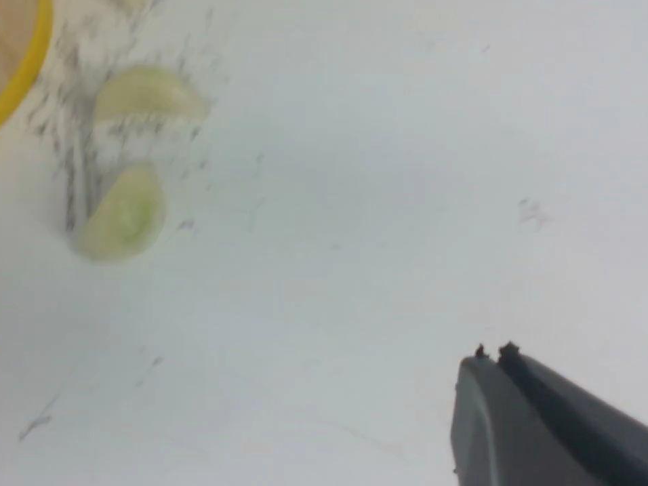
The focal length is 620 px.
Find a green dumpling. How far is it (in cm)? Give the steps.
Pixel: (123, 217)
Edges: (99, 261), (157, 176)
Size in the image = √((157 - 99)² + (261 - 176)²) = 103 px
Real size ≈ 5.5 cm
Depth = focal length × real size / size in the image = 620 × 5.5 / 103 = 33.1 cm
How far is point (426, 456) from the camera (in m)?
0.267
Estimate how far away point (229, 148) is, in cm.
33.2
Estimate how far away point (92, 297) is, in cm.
31.3
